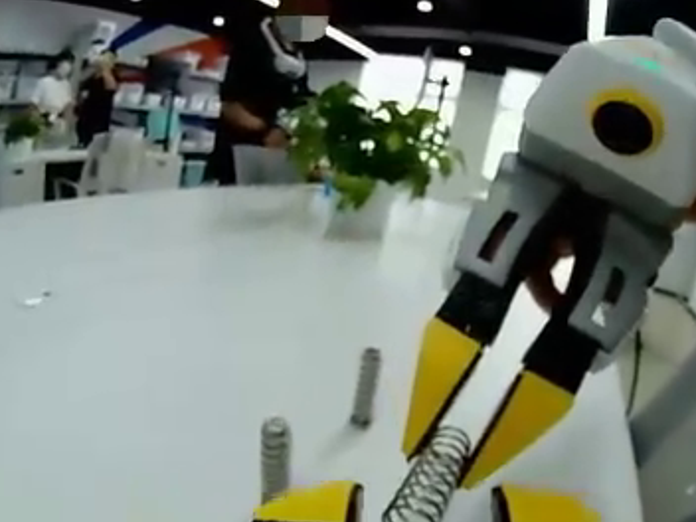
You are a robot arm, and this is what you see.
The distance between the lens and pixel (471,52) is 4.495 m.
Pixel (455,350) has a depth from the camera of 0.136 m.
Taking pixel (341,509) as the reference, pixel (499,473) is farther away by 0.146 m.
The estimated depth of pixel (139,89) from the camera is 3.554 m.
